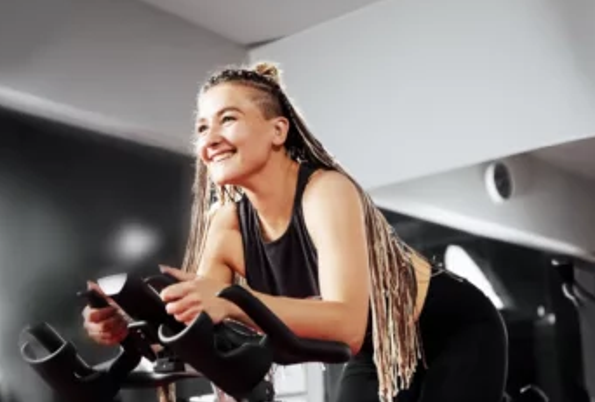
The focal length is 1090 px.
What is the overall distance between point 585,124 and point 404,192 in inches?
32.3

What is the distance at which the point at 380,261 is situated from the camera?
68.1 inches

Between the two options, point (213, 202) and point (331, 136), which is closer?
point (213, 202)

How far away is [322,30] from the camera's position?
15.5 feet

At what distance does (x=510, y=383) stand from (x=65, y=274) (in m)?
1.91

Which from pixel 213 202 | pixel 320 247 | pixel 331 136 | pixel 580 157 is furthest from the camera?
pixel 331 136

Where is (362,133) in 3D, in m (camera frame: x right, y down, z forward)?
(0.27, -0.28, 4.55)

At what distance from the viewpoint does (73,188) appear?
4.54m

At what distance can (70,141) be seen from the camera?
4.55 metres

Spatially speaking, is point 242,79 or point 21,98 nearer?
point 242,79

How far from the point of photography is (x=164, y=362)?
154cm

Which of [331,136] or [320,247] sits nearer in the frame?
[320,247]

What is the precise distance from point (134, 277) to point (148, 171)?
3692 millimetres

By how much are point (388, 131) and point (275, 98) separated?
2679mm

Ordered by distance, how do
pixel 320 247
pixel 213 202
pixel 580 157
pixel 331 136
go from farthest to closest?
pixel 331 136, pixel 580 157, pixel 213 202, pixel 320 247

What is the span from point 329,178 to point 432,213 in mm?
2571

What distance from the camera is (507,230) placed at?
3885 mm

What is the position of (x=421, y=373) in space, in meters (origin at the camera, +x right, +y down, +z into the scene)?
(0.21, 0.30, 1.88)

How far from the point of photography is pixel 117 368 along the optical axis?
1534 mm

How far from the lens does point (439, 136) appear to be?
427cm

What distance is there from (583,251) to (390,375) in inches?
81.0

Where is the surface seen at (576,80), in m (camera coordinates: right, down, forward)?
(0.99, -0.42, 3.88)

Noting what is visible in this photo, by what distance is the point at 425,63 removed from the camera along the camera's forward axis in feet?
14.2
